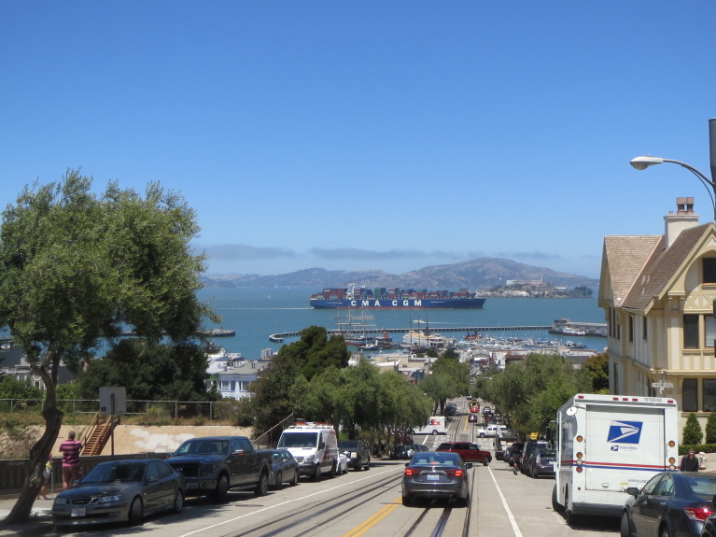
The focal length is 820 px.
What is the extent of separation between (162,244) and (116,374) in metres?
38.6

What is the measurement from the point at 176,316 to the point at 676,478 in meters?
11.3

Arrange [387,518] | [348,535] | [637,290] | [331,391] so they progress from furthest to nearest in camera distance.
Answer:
[331,391] > [637,290] > [387,518] > [348,535]

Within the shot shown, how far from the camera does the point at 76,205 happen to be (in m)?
18.1

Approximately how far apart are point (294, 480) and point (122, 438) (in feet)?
46.2

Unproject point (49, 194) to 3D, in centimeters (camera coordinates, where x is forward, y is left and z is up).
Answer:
(1761, 648, 155)

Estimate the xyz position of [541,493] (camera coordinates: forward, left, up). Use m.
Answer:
(26.30, -5.97, -7.31)

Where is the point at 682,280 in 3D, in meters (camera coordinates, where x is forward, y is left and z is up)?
(33.28, -13.46, -0.50)

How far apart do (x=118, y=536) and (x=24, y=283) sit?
16.4ft

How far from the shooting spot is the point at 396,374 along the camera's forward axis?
224 ft

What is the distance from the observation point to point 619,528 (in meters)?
17.9

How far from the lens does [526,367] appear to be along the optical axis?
56.9m

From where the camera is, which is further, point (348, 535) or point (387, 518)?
point (387, 518)

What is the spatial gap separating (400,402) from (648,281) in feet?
90.6

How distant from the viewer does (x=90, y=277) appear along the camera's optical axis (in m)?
15.5

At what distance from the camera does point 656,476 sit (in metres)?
13.6

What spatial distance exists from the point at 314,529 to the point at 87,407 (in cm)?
2818

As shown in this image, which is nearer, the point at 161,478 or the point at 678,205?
the point at 161,478

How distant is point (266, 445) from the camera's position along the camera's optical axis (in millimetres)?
43655

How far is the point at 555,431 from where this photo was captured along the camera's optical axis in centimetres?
2134

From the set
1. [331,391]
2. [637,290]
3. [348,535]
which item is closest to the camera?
[348,535]

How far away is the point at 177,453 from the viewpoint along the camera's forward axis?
2284cm

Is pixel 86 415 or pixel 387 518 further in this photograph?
pixel 86 415
